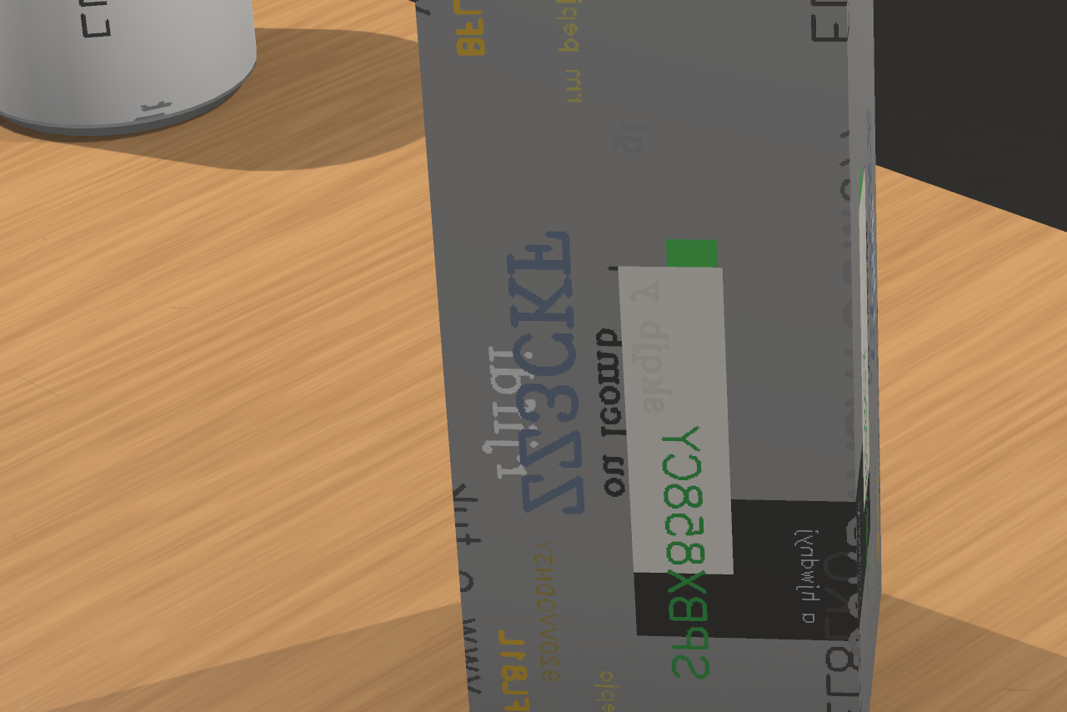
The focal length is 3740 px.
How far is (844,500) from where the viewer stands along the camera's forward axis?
2.114ft

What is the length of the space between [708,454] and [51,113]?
34.3 centimetres

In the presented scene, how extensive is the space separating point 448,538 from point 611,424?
0.412ft

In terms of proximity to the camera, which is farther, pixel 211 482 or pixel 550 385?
pixel 211 482

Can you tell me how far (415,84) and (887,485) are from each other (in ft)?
0.783

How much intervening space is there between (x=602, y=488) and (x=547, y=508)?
11mm

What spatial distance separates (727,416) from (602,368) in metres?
0.023

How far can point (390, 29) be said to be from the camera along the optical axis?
99.6 centimetres

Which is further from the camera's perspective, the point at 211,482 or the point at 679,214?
the point at 211,482

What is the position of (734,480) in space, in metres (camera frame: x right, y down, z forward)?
(0.035, 0.022, 0.645)

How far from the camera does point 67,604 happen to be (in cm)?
74.8

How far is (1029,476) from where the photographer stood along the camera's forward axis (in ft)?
2.530

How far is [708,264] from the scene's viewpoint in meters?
0.626

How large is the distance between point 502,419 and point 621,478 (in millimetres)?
23

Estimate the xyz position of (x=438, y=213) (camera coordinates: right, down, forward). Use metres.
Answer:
(-0.016, -0.024, 0.628)

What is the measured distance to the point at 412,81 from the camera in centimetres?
96.5

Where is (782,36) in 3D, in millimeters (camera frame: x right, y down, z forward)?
(40, -52, 604)

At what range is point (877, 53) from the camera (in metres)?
2.853

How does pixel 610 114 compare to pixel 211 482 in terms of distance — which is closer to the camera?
pixel 610 114

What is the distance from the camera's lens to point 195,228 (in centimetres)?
89.6

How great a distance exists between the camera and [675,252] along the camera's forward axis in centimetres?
62.6
